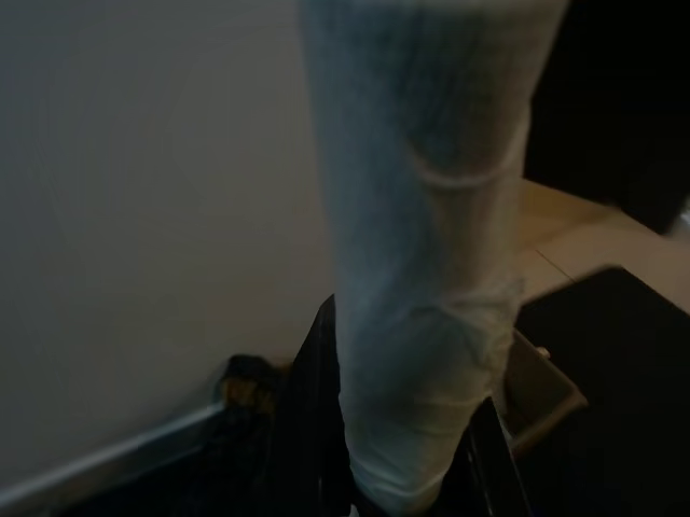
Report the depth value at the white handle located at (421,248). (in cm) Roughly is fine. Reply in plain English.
Relative to the camera, the white handle located at (421,248) sits at a depth of 5 centimetres.
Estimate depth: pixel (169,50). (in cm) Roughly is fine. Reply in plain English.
Pixel (169,50) appears at a camera distance of 37 centimetres.
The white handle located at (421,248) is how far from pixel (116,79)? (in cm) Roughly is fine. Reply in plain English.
A string stretched from pixel (116,79) to the white handle located at (421,248) would measure 40 centimetres.
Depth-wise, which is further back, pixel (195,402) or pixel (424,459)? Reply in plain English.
Seen from the camera, of pixel (195,402) and pixel (424,459) the further one is pixel (195,402).
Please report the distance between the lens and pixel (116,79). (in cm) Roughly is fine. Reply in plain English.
Pixel (116,79) is at a depth of 37 centimetres.
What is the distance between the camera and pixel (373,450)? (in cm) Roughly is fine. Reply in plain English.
Relative to the camera, pixel (373,450) sits at a depth of 6 centimetres.
